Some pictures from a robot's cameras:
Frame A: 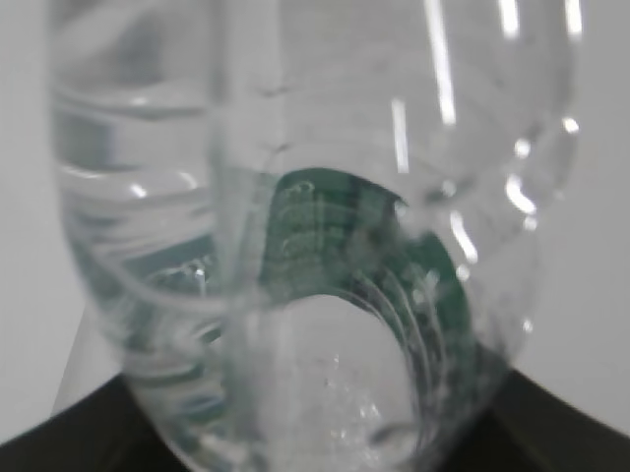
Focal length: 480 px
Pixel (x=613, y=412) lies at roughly 337 mm from the camera.
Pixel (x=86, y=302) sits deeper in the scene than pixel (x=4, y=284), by 116 mm.
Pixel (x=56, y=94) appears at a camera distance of 434 mm.
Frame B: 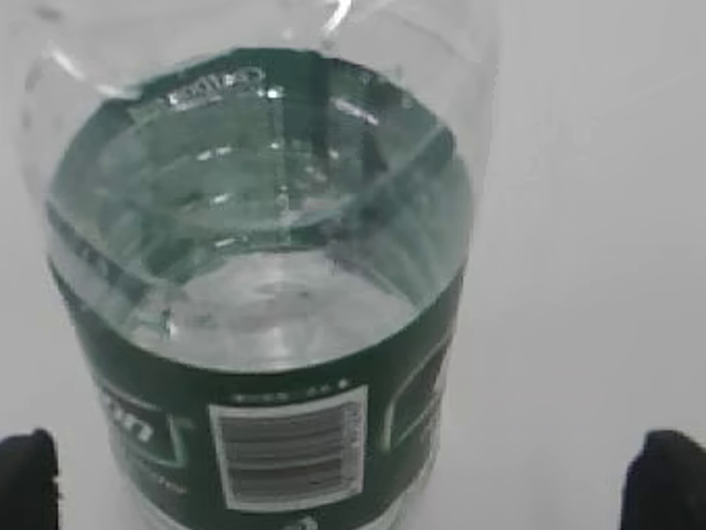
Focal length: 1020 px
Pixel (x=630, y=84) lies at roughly 276 mm from the camera.
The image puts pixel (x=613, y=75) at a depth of 279 mm.
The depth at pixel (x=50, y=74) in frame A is 433 mm.
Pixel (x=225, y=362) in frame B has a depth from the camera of 123 mm.
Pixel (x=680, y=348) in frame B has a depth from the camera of 222 mm.
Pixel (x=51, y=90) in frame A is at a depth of 435 mm.
